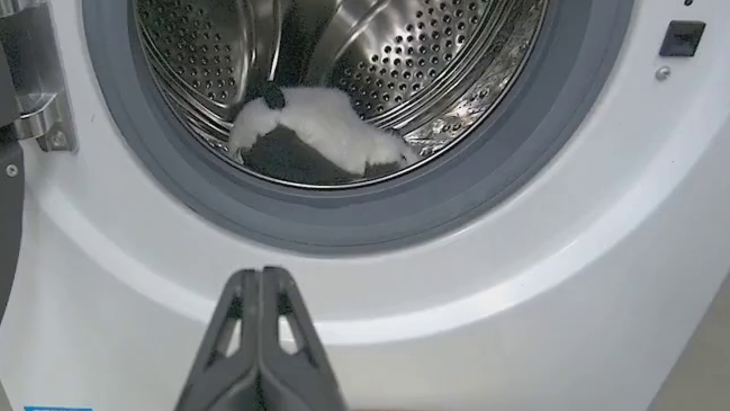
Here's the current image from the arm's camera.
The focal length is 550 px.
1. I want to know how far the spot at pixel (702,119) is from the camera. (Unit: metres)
It's about 0.411 metres away.
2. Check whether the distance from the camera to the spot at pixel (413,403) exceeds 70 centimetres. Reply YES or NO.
NO
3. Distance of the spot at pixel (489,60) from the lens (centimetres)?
The camera is 74.6 centimetres from the spot at pixel (489,60).
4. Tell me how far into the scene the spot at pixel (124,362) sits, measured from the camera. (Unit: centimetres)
Close to 45.1 centimetres.
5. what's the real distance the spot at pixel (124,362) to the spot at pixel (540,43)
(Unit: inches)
It comes to 16.5 inches.
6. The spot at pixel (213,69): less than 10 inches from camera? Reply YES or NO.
NO
